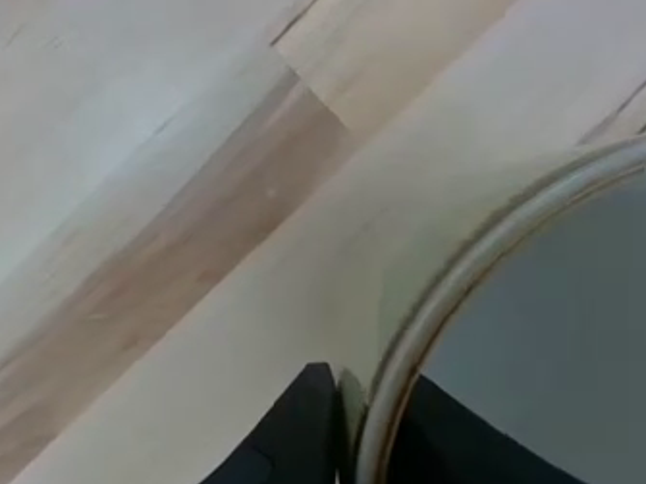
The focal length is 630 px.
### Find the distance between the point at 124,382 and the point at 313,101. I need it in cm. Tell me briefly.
Just about 10.1 centimetres.

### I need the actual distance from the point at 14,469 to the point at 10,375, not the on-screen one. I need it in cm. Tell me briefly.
Roughly 3.0 centimetres in a straight line.

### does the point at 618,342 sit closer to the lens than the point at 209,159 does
yep

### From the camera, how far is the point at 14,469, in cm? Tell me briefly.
About 18.2 centimetres from the camera.

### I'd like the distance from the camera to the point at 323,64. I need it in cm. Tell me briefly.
Roughly 18.5 centimetres.

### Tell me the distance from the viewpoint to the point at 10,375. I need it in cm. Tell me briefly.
I'd say 18.0 centimetres.

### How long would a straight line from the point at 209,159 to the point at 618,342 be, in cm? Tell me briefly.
~11.8 centimetres

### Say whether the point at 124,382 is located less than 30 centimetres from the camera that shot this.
yep

